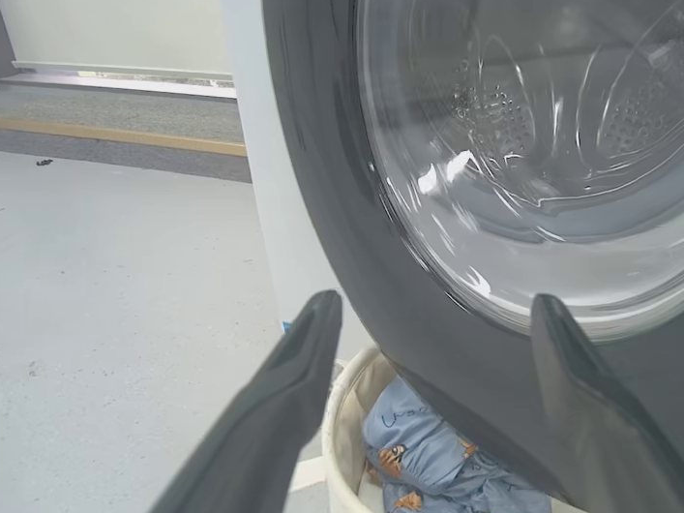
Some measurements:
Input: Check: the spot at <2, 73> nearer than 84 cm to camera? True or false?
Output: false
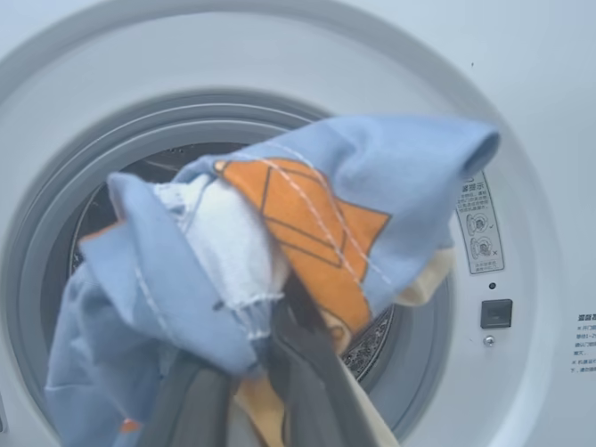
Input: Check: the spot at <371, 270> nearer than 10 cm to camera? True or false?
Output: true
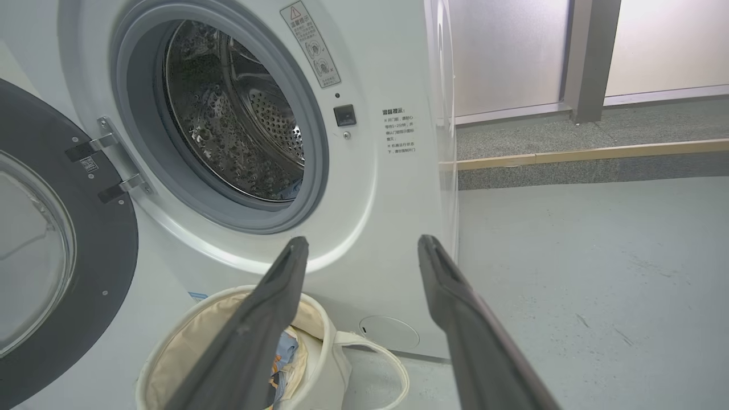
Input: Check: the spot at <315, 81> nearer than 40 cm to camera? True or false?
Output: true
